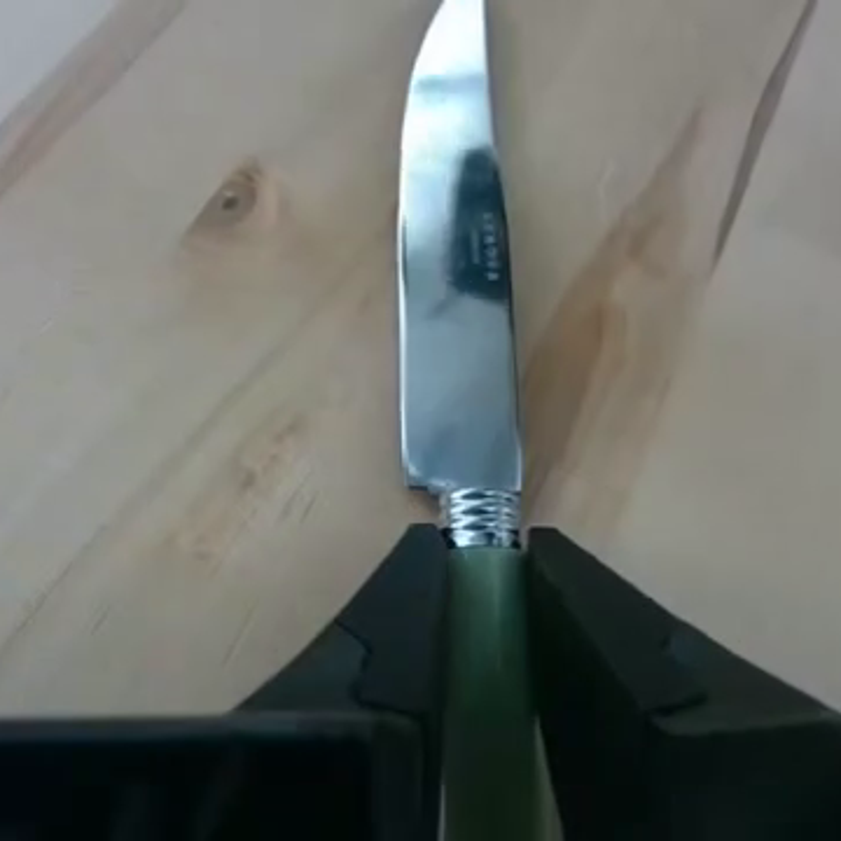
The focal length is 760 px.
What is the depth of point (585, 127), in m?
0.121
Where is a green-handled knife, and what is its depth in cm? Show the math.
Position in the image: (459, 358)
Edges: (403, 423), (517, 417)
Size in pixels = √((517 − 403)² + (423 − 417)²) = 114 px
True size ≈ 1.4 cm
Depth = focal length × true size ÷ size in pixels = 760 × 1.4 ÷ 114 = 9.3 cm
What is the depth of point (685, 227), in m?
0.115
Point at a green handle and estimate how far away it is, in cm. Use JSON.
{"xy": [489, 692], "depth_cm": 8.4}
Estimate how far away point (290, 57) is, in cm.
12.4
